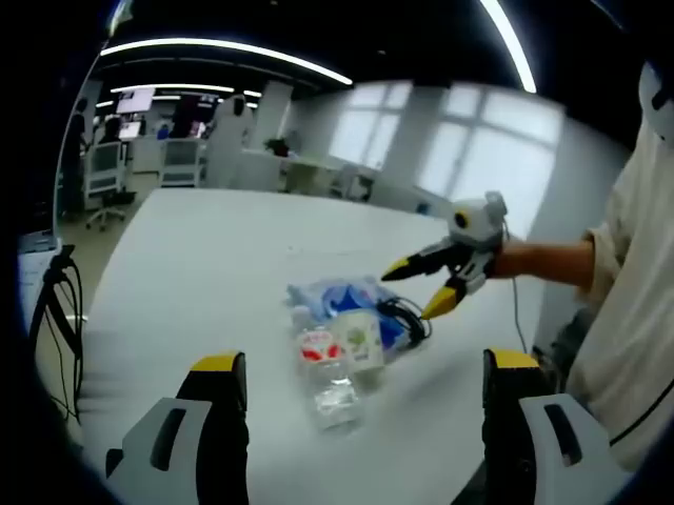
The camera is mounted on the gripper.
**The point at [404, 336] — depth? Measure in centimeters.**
34.6 centimeters

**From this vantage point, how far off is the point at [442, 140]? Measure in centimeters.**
255.0 centimeters

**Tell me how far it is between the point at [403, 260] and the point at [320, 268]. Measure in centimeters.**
26.5 centimeters

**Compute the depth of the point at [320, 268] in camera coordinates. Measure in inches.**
20.9 inches

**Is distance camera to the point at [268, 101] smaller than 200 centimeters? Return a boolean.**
False

